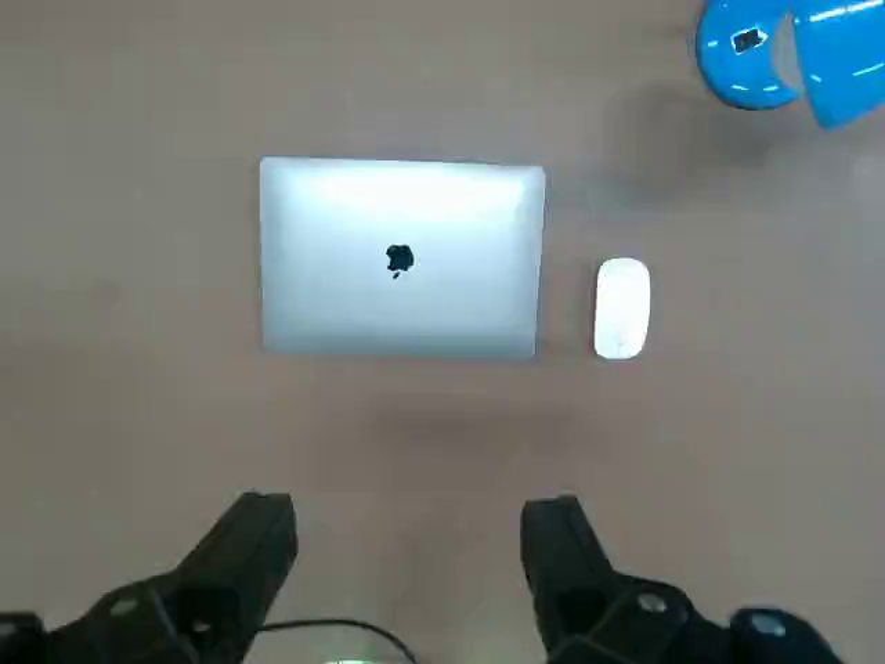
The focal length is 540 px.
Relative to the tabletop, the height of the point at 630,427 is 0 inches.
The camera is 24 inches above the tabletop.
